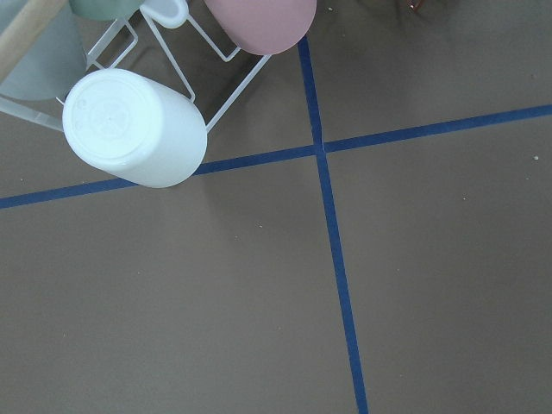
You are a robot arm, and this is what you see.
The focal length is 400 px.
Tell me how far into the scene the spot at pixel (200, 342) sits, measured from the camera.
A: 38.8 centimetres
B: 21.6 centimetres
A
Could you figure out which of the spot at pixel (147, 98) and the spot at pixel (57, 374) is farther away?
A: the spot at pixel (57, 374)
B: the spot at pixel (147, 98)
A
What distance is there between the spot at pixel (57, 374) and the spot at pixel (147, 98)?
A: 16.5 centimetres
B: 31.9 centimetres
B
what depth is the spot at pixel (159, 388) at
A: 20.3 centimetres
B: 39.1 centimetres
B
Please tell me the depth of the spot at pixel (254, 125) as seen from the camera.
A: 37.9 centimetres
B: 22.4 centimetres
A
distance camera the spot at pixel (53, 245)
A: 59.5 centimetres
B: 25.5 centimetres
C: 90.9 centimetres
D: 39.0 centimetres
D
